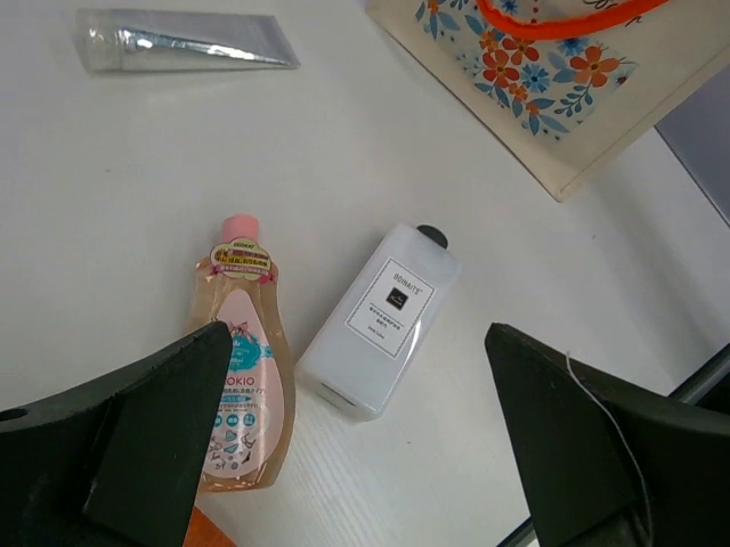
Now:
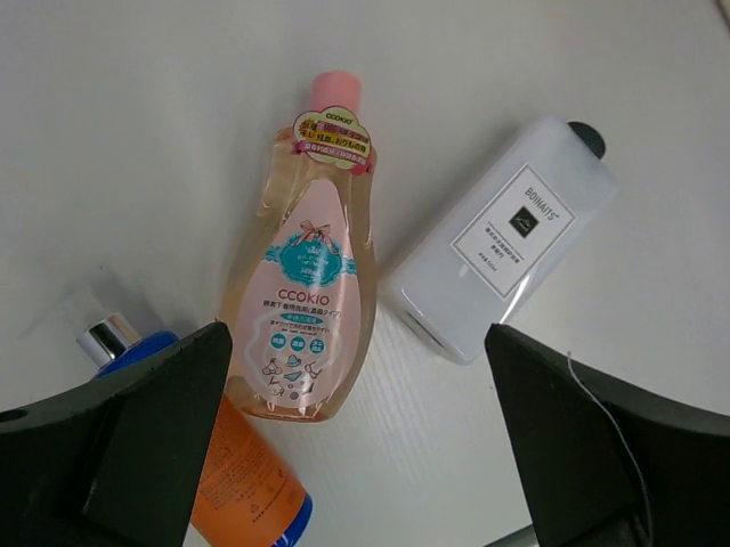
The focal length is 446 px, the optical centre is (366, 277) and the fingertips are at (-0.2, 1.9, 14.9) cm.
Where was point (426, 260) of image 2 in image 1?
[327, 338]
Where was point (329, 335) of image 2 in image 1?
[257, 409]
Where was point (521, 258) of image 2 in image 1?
[401, 325]
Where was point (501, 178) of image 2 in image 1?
[373, 270]
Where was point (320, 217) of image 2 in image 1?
[238, 318]
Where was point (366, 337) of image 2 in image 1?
[291, 410]
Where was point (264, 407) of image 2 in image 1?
[209, 481]
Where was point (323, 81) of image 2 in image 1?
[229, 223]
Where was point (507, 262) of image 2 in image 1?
[391, 330]
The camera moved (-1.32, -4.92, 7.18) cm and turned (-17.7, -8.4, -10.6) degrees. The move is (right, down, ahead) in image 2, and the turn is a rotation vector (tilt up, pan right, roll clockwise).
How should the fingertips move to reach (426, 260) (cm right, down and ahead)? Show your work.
Match in image 1: (327, 338)
Lens distortion: small
Corrected for the turn = (327, 338) rotated by (17.7, 8.4, 10.6) degrees = (395, 197)
Parallax in y = 197 - 260 = -63 px
Pixels from centre = 197 - 277 = -80 px
Depth = (focal length × move down - pixels from centre × move ahead) / parallax = (446 × (-4.92) - (-80) × 7.18) / (-63) = (-2194.32 - (-574.4)) / (-63) = -1619.92 / (-63) = 25.7 cm
Right of the camera = (x - centre x) × depth / focal length = (426 - 366) × 25.7 / 446 = 3.5 cm
Down from the camera = (y - centre y) × depth / focal length = (260 - 277) × 25.7 / 446 = -1.0 cm
Offset = (right, down, depth) - fingertips = (3.5, -1.0, 25.7) - (-0.2, 1.9, 14.9) = (3.7, -2.9, 10.8) cm
Between the fingers? no
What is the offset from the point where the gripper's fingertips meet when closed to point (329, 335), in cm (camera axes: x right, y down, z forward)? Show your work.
Match in image 1: (257, 409)
Lens distortion: small
Corrected for the turn = (257, 409) rotated by (17.7, 8.4, 10.6) degrees = (318, 252)
Parallax in y = 252 - 335 = -83 px
Pixels from centre = 252 - 277 = -25 px
Depth = (focal length × move down - pixels from centre × move ahead) / parallax = (446 × (-4.92) - (-25) × 7.18) / (-83) = (-2194.32 - (-179.5)) / (-83) = -2014.82 / (-83) = 24.3 cm
Right of the camera = (x - centre x) × depth / focal length = (329 - 366) × 24.3 / 446 = -2.0 cm
Down from the camera = (y - centre y) × depth / focal length = (335 - 277) × 24.3 / 446 = 3.2 cm
Offset = (right, down, depth) - fingertips = (-2.0, 3.2, 24.3) - (-0.2, 1.9, 14.9) = (-1.8, 1.3, 9.4) cm
Between the fingers? no
